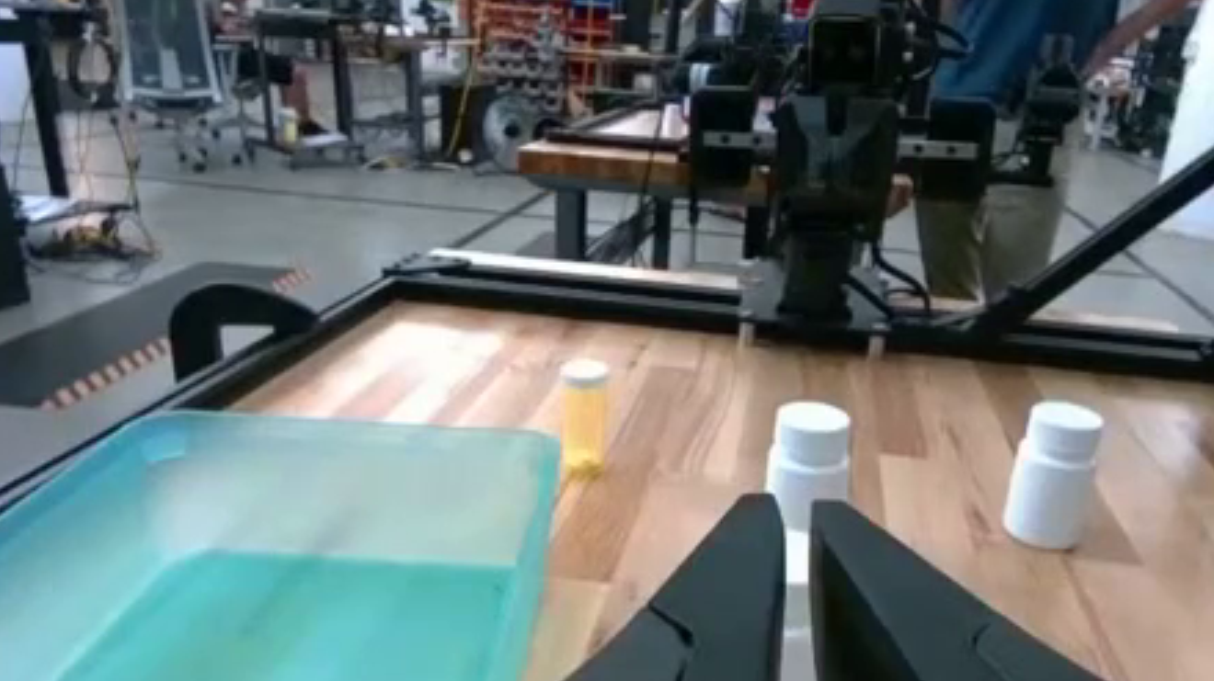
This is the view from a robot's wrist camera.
Q1. If a person described the small yellowish bottle at (583, 373) as being to the left of the white bottle at (1055, 456) here, did they get it right?
1: no
2: yes
A1. 2: yes

Q2. If the photo is flipped horizontally, on which side of the small yellowish bottle at (583, 373) would the white bottle at (1055, 456) appear: right or left?
1: left
2: right
A2. 1: left

